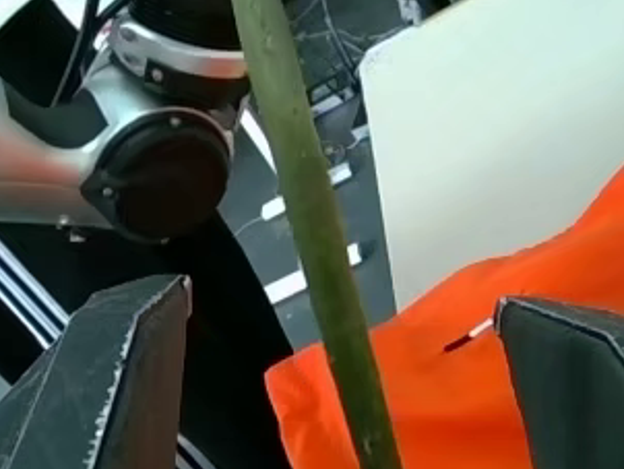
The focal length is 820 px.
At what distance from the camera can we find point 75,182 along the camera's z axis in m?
0.34

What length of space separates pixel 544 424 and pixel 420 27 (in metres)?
0.63

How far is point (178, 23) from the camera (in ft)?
1.07

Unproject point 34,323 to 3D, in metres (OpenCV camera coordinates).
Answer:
(-0.248, 0.079, 0.715)

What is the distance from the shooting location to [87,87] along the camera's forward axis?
13.98 inches

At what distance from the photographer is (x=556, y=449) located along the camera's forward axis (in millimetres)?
89

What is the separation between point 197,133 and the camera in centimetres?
34.5

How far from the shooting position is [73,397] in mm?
67

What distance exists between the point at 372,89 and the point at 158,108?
1.059ft

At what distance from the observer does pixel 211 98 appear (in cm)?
34.9

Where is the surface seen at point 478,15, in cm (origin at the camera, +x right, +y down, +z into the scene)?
(12.7, -16.8, 63.2)

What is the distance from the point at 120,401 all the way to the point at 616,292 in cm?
25.9

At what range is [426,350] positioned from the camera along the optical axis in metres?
0.34

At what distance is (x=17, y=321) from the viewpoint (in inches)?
28.23

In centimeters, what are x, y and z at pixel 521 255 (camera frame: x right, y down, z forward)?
(8.8, 0.9, 34.6)
